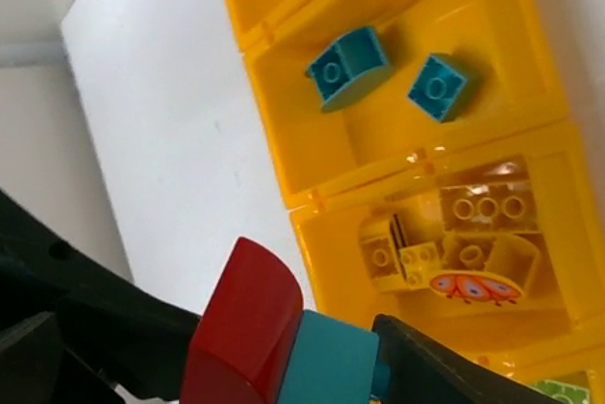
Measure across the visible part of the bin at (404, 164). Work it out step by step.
Actual size: about 18.2 cm
Edge pixels: (291, 219), (579, 136)
Size in pixels = sqrt((579 - 291)^2 + (219 - 136)^2) = 300 px
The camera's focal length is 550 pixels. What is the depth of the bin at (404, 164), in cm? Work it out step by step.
Depth = focal length * actual size / size in pixels = 550 * 18.2 / 300 = 33.4 cm
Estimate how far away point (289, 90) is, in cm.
40.3
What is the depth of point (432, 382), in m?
0.10
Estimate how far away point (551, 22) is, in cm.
30.5
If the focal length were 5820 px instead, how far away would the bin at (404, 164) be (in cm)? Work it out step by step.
Depth = focal length * actual size / size in pixels = 5820 * 18.2 / 300 = 353.1 cm
